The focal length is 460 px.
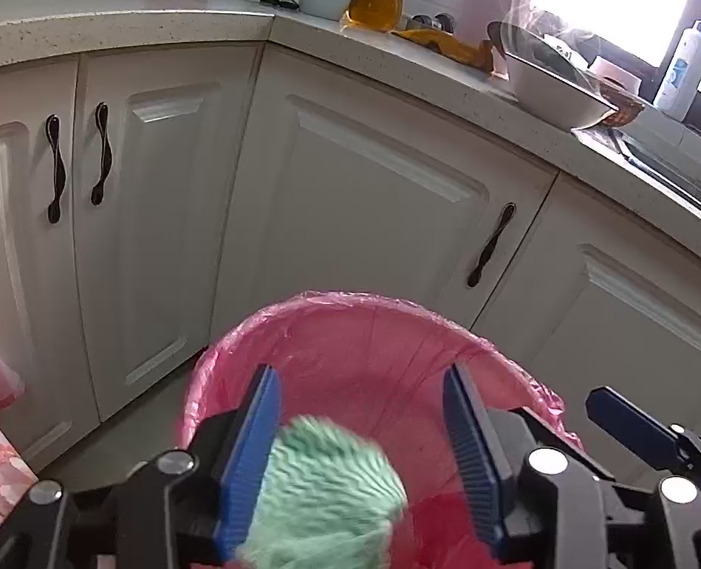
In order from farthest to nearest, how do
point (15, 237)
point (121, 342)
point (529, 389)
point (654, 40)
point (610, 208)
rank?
point (654, 40) → point (121, 342) → point (610, 208) → point (15, 237) → point (529, 389)

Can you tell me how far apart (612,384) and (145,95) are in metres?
0.71

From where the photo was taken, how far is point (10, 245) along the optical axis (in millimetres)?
397

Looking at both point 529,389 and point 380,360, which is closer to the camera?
point 529,389

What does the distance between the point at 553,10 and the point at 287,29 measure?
30.22 inches

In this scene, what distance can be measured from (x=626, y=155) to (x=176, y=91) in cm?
57.4

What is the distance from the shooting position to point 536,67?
0.41m

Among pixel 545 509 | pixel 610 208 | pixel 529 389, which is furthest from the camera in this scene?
pixel 610 208

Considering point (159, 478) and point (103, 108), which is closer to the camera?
point (159, 478)

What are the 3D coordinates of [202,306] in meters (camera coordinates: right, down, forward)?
(-0.289, 0.045, 0.862)

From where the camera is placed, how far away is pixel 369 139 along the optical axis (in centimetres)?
58.4

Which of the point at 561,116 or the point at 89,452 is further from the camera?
the point at 89,452

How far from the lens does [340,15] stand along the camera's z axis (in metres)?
0.67

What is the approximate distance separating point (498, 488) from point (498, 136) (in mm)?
493

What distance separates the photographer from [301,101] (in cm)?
60.3

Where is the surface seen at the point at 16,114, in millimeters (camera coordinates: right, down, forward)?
(-320, -157, 326)

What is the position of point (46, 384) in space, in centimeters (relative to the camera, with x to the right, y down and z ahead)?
(-44.7, 15.1, 55.1)

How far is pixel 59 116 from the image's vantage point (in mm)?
375

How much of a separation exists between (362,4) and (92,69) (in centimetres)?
48.9

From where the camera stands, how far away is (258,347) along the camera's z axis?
0.28 meters

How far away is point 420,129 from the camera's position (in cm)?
53.9

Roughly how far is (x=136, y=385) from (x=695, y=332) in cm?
91.8

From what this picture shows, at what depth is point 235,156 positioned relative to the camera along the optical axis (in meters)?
0.69
